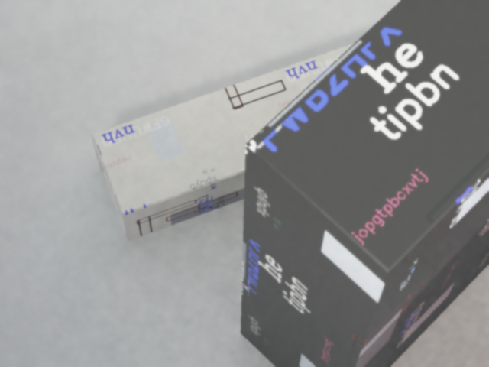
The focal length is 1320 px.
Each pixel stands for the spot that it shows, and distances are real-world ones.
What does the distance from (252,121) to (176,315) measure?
10.3 centimetres

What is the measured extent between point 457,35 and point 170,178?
222 mm

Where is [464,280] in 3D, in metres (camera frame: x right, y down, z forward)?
(0.105, 0.046, 0.628)

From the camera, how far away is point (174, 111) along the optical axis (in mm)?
656

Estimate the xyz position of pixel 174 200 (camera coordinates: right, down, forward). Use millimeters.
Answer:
(-34, 8, 643)

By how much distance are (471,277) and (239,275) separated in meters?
0.115

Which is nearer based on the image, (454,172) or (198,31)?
(454,172)

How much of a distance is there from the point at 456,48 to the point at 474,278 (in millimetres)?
232

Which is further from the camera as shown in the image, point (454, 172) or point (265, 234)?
point (265, 234)

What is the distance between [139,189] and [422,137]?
22.9cm

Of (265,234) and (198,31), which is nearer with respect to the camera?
(265,234)

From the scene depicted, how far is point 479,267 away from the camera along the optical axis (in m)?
0.640

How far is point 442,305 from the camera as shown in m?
0.631

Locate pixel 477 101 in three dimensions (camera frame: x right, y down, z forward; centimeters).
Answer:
(7.9, -2.8, 44.5)

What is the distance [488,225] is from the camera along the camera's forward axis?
546 millimetres

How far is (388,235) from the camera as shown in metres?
0.427

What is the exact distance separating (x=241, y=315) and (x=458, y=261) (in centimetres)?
11.7

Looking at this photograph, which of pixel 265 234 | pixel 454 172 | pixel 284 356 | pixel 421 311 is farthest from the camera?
pixel 284 356

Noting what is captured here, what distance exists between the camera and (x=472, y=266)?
0.610 metres

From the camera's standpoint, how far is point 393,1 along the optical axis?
2.373ft

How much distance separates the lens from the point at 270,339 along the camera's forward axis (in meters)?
0.611

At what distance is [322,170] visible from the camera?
43.5cm

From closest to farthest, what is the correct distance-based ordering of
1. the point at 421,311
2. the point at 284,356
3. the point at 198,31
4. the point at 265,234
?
the point at 265,234 → the point at 421,311 → the point at 284,356 → the point at 198,31
